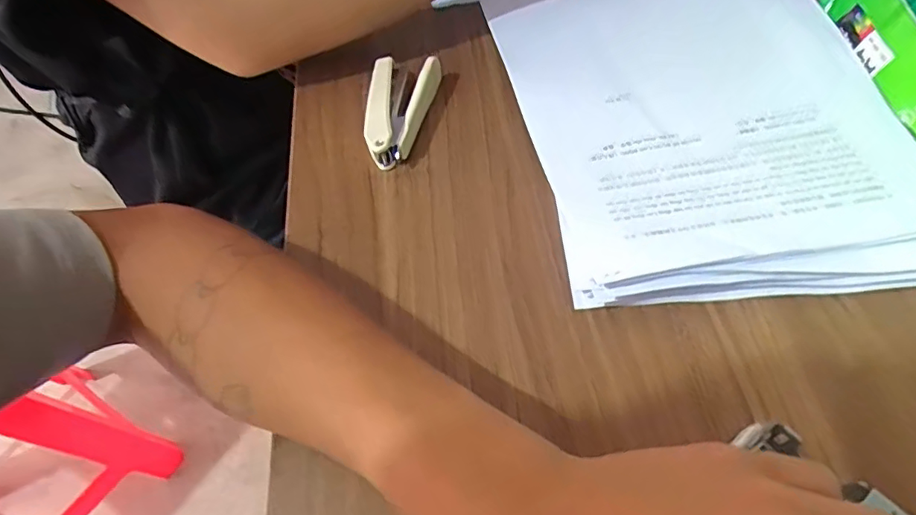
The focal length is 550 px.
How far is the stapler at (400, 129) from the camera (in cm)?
37.3
